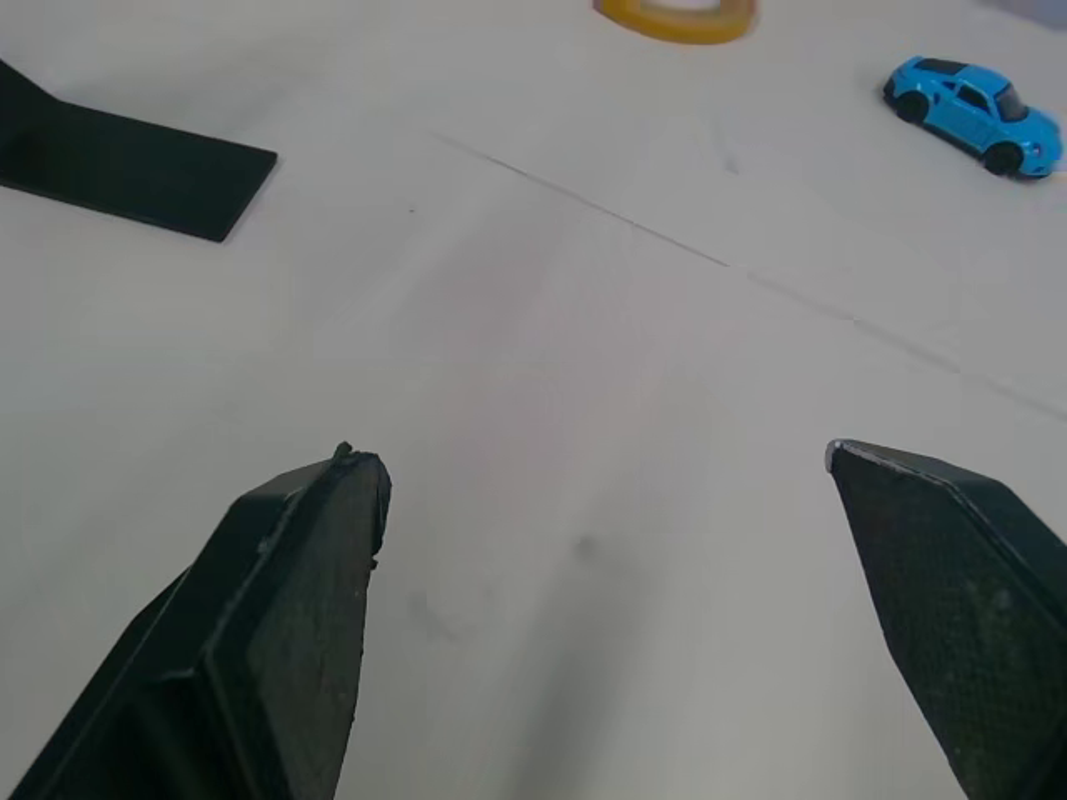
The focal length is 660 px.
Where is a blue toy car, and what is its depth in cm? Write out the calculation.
Location: (969, 104)
Edges: (961, 142), (1000, 76)
Apparent span = √((1000 - 961)² + (142 - 76)²) = 77 px
Real span ≈ 4.0 cm
Depth = focal length · real span / apparent span = 660 · 4.0 / 77 = 34.3 cm
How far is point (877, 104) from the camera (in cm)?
35.0
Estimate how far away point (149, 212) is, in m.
0.236
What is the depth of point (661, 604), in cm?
18.3
